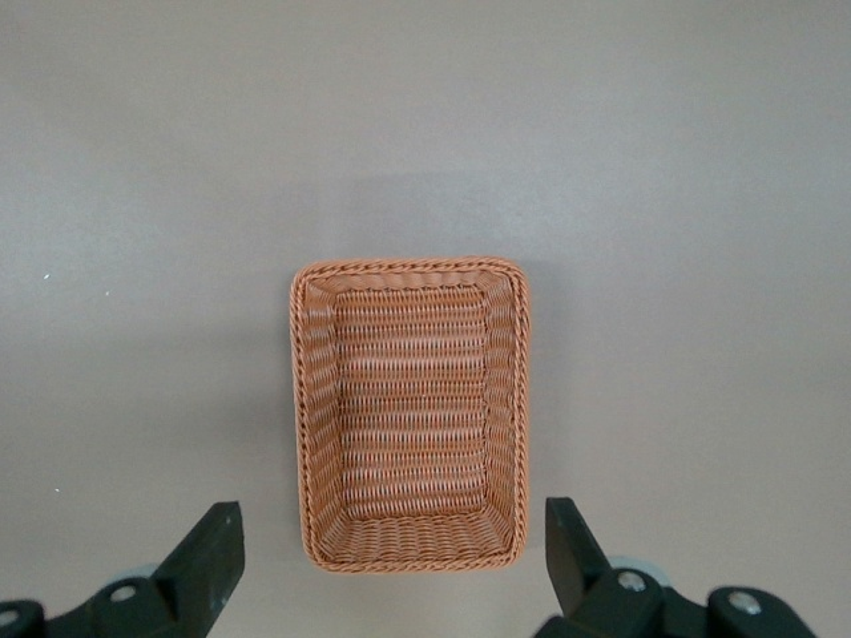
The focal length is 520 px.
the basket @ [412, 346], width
Approximately 23.9 cm.
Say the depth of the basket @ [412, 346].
57.8 cm, roughly.
